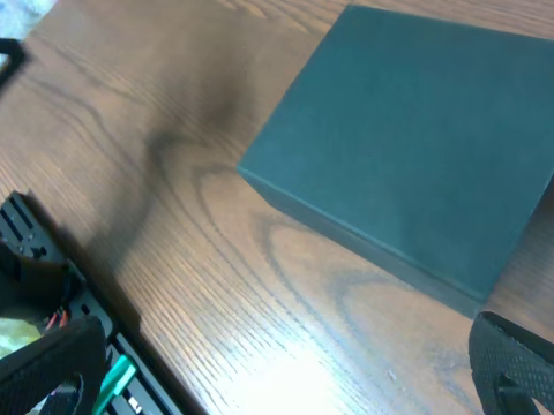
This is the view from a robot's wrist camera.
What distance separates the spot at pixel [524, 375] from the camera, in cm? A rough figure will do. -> Roughly 7 cm.
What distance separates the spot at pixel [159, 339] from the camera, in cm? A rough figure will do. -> Roughly 37 cm.
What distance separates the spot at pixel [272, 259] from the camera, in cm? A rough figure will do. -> Roughly 36 cm.
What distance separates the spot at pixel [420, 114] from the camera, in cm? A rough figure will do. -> Roughly 26 cm.
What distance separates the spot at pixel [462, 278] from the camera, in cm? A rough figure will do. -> Roughly 21 cm.
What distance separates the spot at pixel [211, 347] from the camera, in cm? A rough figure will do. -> Roughly 35 cm.
